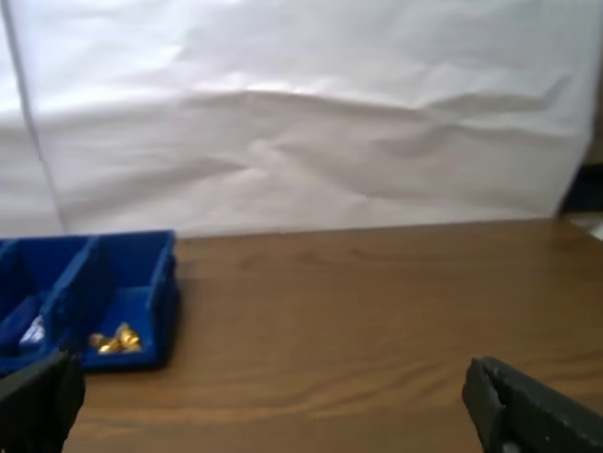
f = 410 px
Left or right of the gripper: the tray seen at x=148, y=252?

left

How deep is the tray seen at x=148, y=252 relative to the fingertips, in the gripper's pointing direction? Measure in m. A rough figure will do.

approximately 0.37 meters

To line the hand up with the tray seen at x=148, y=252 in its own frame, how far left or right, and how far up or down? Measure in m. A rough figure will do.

0.17 meters to the left / 0.20 meters down

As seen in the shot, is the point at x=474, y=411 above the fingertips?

no

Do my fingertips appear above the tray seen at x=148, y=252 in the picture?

no

